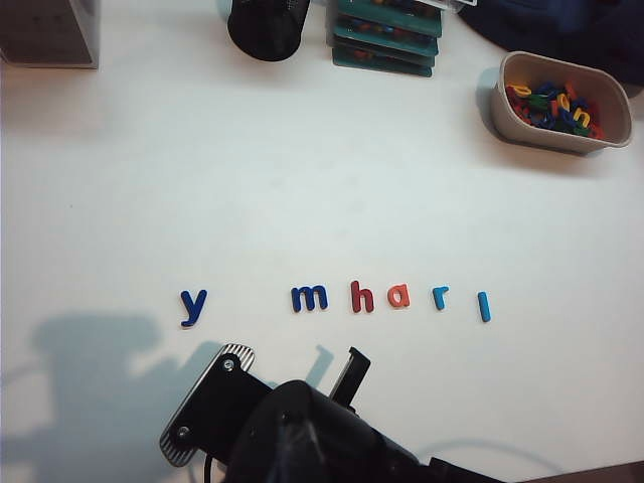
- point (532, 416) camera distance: 465 mm
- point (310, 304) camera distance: 441 mm
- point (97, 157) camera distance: 438 mm
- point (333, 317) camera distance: 446 mm
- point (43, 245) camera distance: 401 mm
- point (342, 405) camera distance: 344 mm
